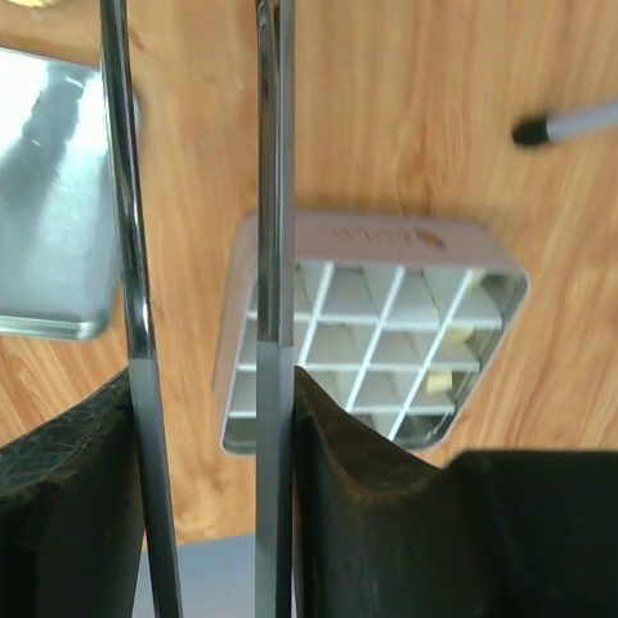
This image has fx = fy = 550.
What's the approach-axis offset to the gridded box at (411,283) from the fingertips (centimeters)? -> About 16.2 cm.
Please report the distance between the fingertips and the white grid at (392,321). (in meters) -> My estimate: 0.230 m.
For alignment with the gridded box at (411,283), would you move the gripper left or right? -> Right, judging by the image.
